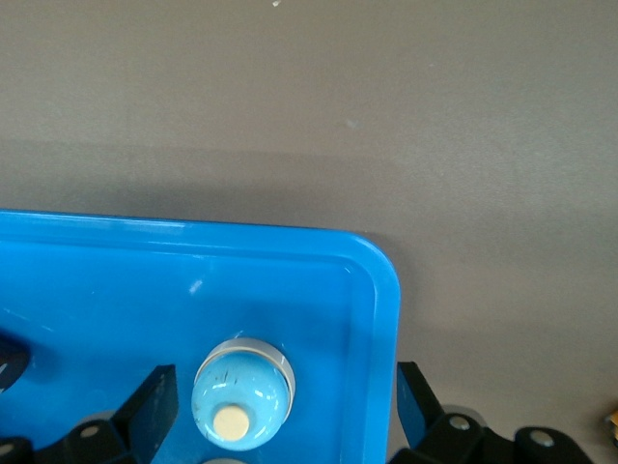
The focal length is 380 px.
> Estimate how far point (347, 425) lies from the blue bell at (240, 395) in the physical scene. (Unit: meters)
0.077 meters
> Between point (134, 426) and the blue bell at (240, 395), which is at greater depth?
the blue bell at (240, 395)
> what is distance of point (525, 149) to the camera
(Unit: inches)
8.7 inches
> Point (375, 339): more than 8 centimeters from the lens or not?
yes
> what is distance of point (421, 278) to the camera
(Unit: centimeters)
23.4 centimeters
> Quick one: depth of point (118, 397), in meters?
0.255 meters
